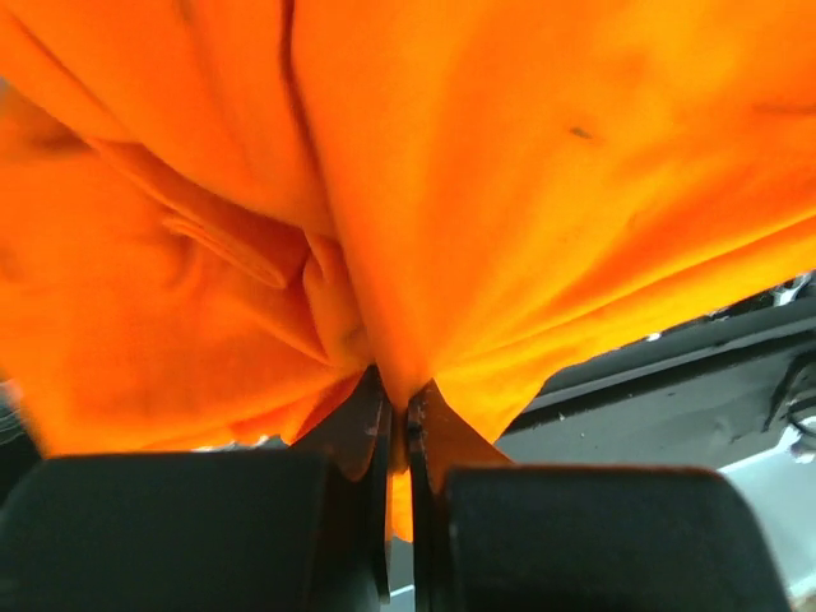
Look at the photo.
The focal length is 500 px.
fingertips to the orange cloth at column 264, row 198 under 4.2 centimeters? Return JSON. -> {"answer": false}
